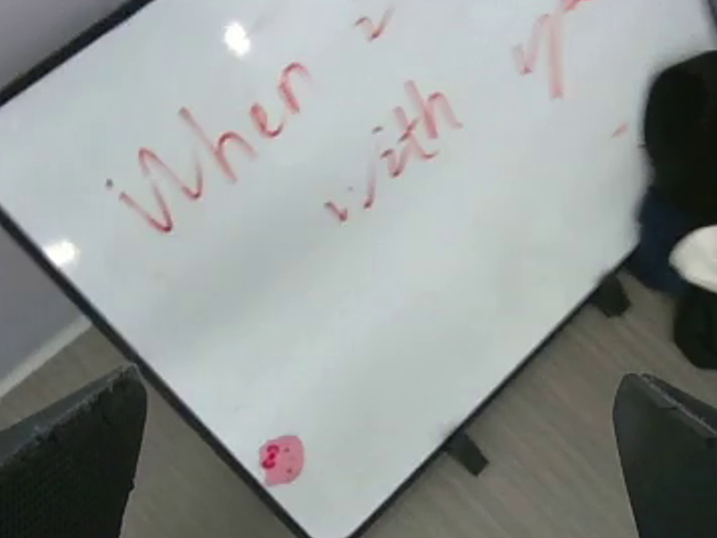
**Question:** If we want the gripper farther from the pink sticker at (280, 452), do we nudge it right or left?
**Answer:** Right.

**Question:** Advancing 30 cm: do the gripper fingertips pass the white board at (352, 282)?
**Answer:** Yes.

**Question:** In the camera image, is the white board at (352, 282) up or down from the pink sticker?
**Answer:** Up.

